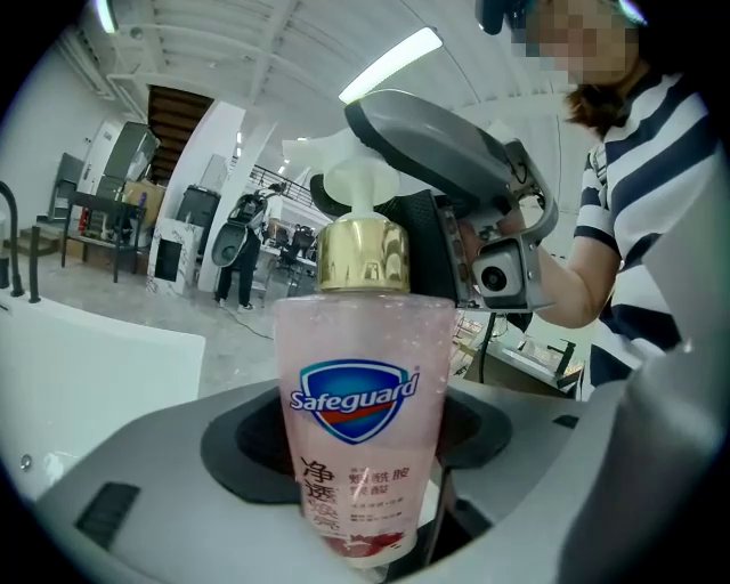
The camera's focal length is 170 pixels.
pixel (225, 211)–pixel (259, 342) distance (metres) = 1.74
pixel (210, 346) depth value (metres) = 1.01
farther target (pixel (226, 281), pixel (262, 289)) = pixel (262, 289)
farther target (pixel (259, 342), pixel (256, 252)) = pixel (256, 252)
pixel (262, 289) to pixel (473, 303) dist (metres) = 2.52
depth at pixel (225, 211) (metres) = 1.75
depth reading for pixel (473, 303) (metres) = 0.11
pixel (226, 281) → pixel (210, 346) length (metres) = 0.90
